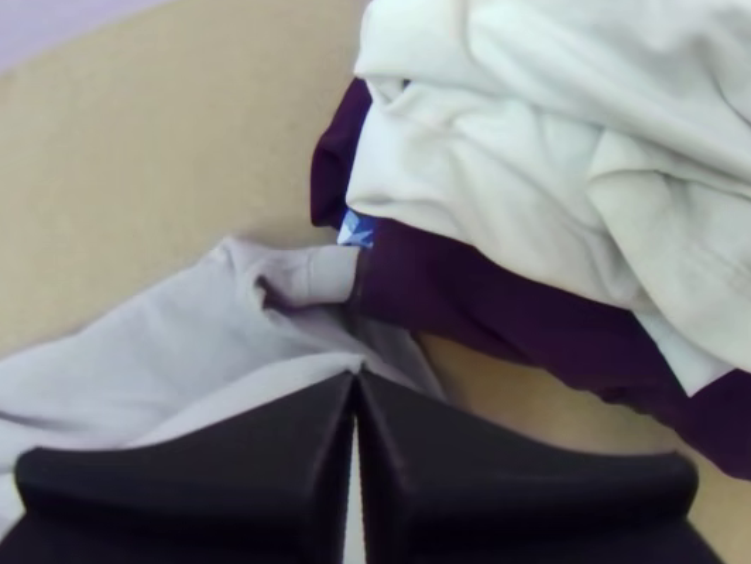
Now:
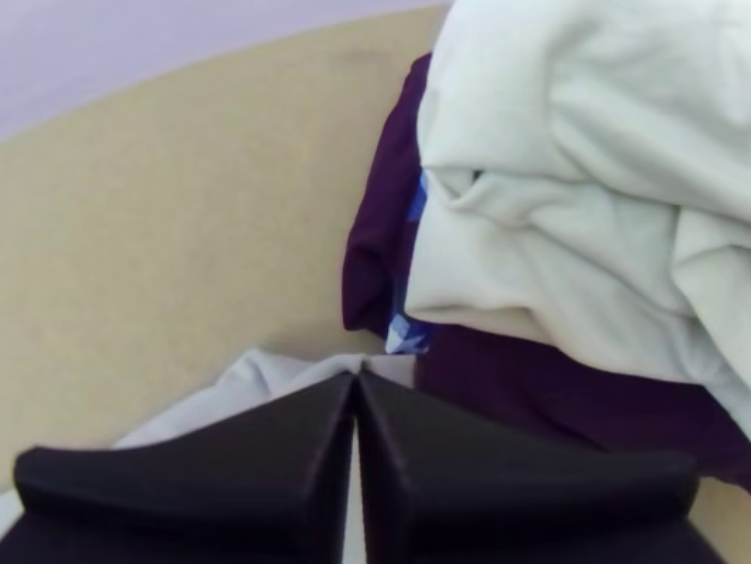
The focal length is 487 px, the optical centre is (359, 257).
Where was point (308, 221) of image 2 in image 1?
[295, 130]
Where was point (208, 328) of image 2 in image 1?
[197, 220]
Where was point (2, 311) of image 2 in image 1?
[21, 205]
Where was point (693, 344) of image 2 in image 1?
[616, 265]
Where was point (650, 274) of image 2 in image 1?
[567, 188]
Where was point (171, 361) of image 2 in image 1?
[162, 248]
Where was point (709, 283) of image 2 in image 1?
[626, 203]
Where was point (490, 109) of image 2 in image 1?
[412, 27]
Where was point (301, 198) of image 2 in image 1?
[291, 110]
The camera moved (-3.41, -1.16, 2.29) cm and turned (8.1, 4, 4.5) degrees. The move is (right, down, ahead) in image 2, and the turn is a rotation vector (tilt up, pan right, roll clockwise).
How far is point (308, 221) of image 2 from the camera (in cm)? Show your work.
Same point in image 1: (295, 130)
Lens distortion: small
Without the rotation = (295, 130) rotated by (-8.1, -4, -4.5) degrees = (255, 207)
Shift in x = 255 - 308 = -53 px
Pixels from centre = 255 - 359 = -104 px
Depth = (focal length · move right - pixels from centre · move ahead) / shift = (487 · (-3.41) - (-104) · 2.29) / (-53) = (-1660.67 - (-238.16)) / (-53) = -1422.51 / (-53) = 26.8 cm
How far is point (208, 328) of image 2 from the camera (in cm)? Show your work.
Same point in image 1: (197, 220)
Lens distortion: too large to triangulate
Depth ≈ 23.5 cm
